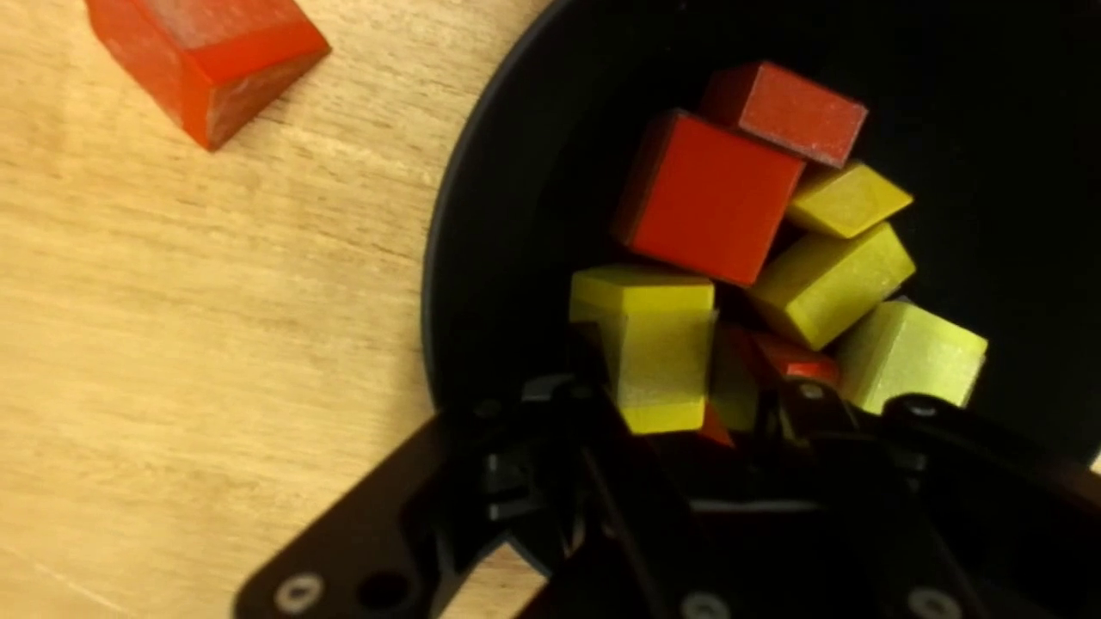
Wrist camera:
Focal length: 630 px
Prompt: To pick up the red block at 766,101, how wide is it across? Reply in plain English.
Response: 17 millimetres, roughly.

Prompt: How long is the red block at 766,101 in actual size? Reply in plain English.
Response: I make the red block at 766,101 about 40 millimetres.

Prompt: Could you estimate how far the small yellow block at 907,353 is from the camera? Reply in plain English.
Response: About 167 millimetres from the camera.

